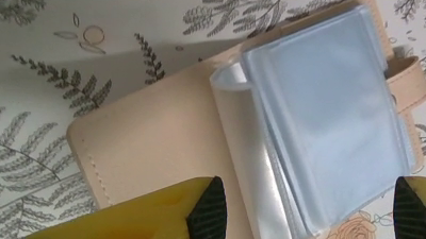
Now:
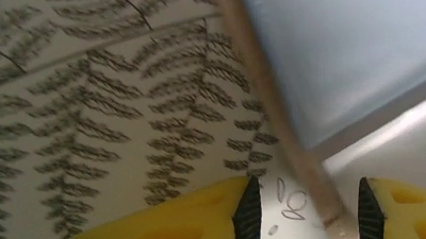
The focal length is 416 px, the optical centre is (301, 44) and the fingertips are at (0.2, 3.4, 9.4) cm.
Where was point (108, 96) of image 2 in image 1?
[34, 222]
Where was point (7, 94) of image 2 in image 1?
out of view
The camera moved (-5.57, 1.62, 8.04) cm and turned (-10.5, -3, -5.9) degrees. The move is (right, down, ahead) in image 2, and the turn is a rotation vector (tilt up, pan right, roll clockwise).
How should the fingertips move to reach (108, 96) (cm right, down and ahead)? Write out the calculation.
In image 1: (34, 222)
Lens distortion: too large to triangulate
Estimated depth ≈ 8.7 cm
Right of the camera = (x - centre x) × depth / focal length = (108 - 301) × 8.7 / 416 = -4.0 cm
Down from the camera = (y - centre y) × depth / focal length = (96 - 44) × 8.7 / 416 = 1.1 cm
Offset = (right, down, depth) - fingertips = (-4.0, 1.1, 8.7) - (0.2, 3.4, 9.4) = (-4.2, -2.3, -0.7) cm
Between the fingers? no
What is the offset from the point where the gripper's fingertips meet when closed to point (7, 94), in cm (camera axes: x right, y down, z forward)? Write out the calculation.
In image 1: out of view, so can't triangulate
Estimated depth ≈ 8.0 cm
Right of the camera = (x - centre x) × depth / focal length = (7 - 301) × 8.0 / 416 = -5.7 cm
Down from the camera = (y - centre y) × depth / focal length = (94 - 44) × 8.0 / 416 = 1.0 cm
Offset = (right, down, depth) - fingertips = (-5.7, 1.0, 8.0) - (0.2, 3.4, 9.4) = (-5.9, -2.4, -1.4) cm
Between the fingers? no
